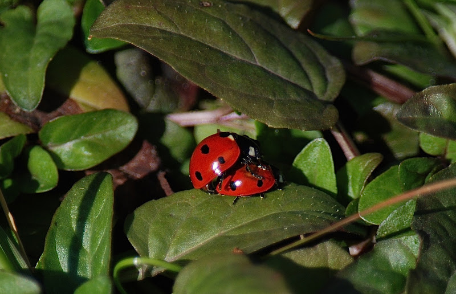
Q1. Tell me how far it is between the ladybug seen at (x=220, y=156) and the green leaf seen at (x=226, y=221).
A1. ~1 centimetre

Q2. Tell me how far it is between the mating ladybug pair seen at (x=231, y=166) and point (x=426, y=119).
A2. ~2 centimetres

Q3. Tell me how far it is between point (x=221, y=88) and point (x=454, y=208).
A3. ~3 centimetres

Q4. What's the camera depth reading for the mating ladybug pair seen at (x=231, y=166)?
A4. The depth is 8 centimetres.

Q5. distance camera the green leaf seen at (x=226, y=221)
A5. The camera is 7 centimetres from the green leaf seen at (x=226, y=221).

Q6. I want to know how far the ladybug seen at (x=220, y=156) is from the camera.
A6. The camera is 8 centimetres from the ladybug seen at (x=220, y=156).

